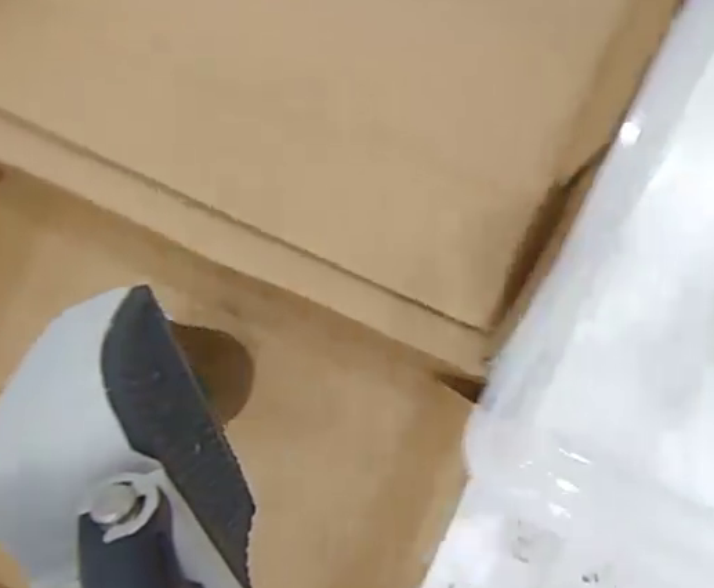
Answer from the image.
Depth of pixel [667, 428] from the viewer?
28.8 cm

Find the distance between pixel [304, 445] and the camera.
34.2 cm

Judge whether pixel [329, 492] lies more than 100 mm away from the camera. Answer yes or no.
yes

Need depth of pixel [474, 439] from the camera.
21.7 cm

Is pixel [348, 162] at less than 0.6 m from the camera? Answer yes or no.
yes

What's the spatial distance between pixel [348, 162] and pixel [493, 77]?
7.4 cm

